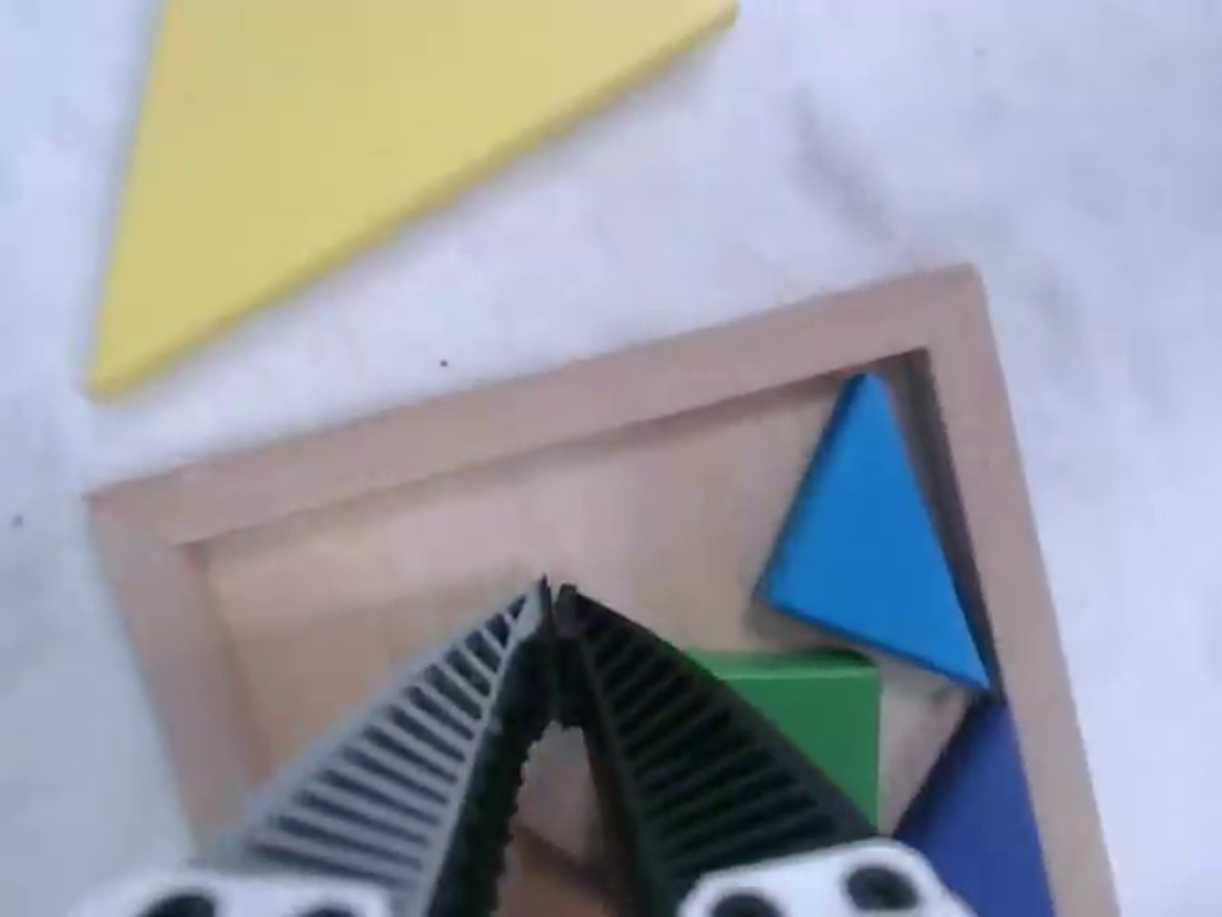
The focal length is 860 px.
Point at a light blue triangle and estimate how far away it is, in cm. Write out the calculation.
Position in the image: (854, 568)
Opposite edges: (760, 589), (932, 527)
Size in pixels = sqrt((932 - 760)^2 + (589 - 527)^2) = 183 px
True size ≈ 2.5 cm
Distance = focal length * true size / size in pixels = 860 * 2.5 / 183 = 11.7 cm
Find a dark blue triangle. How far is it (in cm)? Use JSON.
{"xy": [969, 822], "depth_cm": 12.2}
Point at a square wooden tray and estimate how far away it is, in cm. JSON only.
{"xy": [277, 572], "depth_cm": 11.8}
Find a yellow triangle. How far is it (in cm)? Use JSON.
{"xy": [308, 123], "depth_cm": 10.7}
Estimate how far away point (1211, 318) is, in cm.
12.7
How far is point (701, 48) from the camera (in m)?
0.12
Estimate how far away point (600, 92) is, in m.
0.11
